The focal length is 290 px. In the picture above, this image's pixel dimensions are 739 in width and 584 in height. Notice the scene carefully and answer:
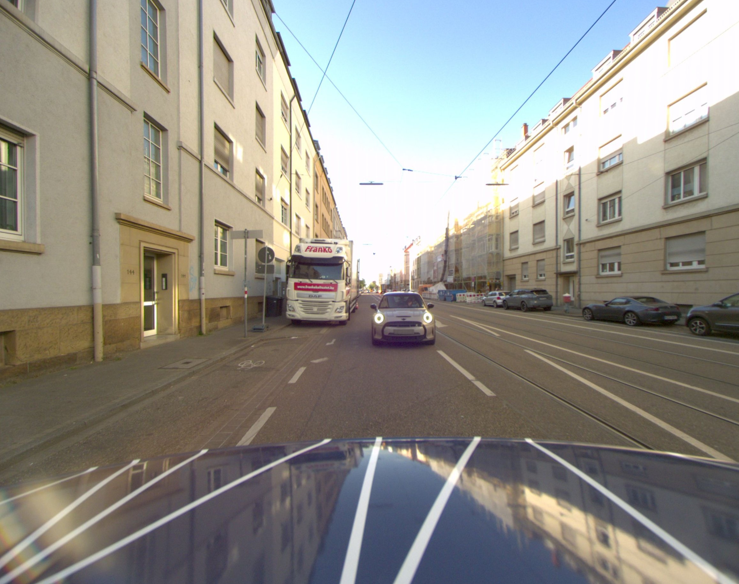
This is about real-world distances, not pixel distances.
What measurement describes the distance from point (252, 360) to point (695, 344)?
41.9 ft

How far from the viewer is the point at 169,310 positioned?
26.4 ft

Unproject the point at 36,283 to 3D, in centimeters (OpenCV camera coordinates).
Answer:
(-531, -14, 484)

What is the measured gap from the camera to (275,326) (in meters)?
12.6

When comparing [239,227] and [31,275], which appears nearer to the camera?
[31,275]

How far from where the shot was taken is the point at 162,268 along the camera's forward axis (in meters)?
8.00

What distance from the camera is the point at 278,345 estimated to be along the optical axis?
8625 millimetres

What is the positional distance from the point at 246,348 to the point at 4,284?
436 cm

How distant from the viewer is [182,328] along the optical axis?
27.6 ft

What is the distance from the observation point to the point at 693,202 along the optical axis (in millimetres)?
12549

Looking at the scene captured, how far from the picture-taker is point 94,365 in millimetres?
5644

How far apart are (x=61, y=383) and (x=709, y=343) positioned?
633 inches

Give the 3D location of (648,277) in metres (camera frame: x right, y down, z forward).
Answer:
(14.65, -0.77, 14.73)

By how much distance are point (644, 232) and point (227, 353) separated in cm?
2013

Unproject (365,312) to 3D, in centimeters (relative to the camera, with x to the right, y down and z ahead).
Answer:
(-29, 149, 2082)

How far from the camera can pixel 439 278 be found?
51247 mm

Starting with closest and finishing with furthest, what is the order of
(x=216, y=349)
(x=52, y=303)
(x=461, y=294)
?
(x=52, y=303), (x=216, y=349), (x=461, y=294)

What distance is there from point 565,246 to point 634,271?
6.15 meters

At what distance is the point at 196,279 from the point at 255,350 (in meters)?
3.15

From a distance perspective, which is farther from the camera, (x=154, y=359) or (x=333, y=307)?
(x=333, y=307)

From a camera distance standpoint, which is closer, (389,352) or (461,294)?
(389,352)

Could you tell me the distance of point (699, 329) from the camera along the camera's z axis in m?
9.25

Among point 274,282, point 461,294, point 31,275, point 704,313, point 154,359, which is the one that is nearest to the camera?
point 31,275
